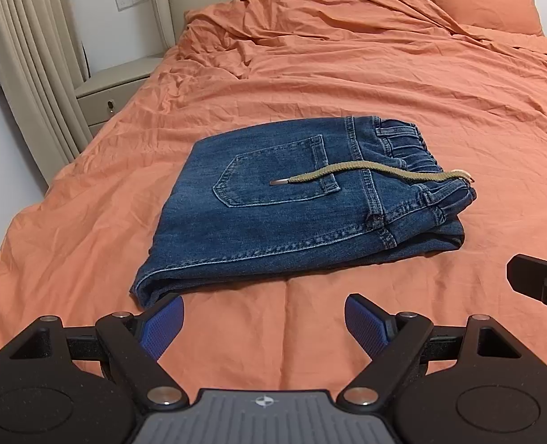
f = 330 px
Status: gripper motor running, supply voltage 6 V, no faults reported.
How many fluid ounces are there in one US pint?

16 US fluid ounces

Which is further into the scene, the nightstand @ column 110, row 90 or the tan drawstring @ column 368, row 165?

the nightstand

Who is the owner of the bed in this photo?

The photo cannot show that.

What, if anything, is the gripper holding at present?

The gripper is not holding anything.

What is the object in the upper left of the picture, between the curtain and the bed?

It is a pale grey piece of furniture resembling a nightstand.

distance from the surface at column 103, row 164 to the surface at column 99, row 258 (millimeters)?

~209 mm

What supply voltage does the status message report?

6 V

Estimate the distance that separates the tan drawstring @ column 368, row 165 and the nightstand @ column 110, row 90. Use millimeters.

~1309 mm

